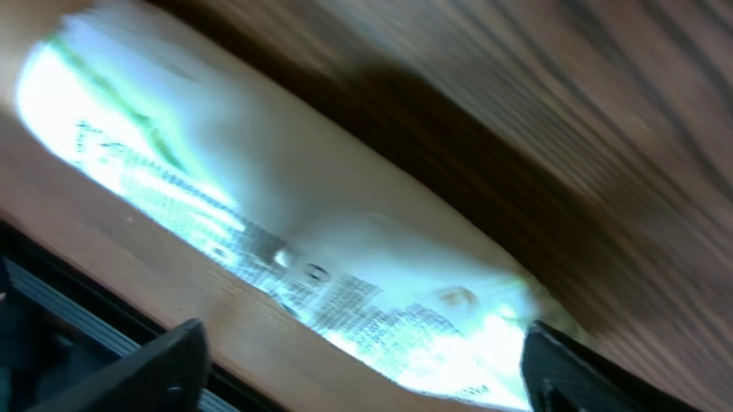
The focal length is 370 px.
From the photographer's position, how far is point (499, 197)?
113mm

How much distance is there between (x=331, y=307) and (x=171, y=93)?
7.5 cm

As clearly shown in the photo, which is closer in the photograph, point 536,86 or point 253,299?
point 536,86

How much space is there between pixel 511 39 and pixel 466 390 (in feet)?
0.324

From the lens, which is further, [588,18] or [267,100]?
[267,100]

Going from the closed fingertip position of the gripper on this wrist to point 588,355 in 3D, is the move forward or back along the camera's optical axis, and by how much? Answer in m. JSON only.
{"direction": "back", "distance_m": 0.022}

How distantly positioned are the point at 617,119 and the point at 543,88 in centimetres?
1.9

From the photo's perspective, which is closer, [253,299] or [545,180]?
[545,180]

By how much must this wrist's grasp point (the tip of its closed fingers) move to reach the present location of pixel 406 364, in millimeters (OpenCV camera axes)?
(13, 14, 17)

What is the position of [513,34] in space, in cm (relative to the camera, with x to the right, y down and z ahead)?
(3.5, -3.9, 8.6)

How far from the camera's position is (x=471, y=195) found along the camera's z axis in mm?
116

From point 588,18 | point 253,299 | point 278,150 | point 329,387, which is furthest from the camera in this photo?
point 329,387

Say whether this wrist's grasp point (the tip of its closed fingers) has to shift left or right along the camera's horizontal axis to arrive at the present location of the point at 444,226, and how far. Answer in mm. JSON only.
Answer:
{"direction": "right", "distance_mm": 23}

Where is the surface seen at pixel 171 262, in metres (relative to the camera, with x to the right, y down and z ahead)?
(-0.115, 0.035, 0.222)

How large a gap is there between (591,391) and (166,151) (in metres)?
0.114

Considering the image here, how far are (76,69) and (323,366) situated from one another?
0.628 feet

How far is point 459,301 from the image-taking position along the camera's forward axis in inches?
4.02

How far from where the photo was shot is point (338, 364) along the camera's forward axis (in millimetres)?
216

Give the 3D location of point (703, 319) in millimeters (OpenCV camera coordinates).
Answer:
(104, 35, 113)

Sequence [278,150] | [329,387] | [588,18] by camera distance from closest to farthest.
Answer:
[588,18] < [278,150] < [329,387]

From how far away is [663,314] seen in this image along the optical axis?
0.117 meters

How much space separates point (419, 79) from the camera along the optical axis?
0.328ft

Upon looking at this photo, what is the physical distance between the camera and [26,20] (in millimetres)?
143

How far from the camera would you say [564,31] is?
0.082 m

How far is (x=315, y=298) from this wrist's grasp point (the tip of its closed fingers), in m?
0.022

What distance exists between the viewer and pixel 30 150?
0.670 feet
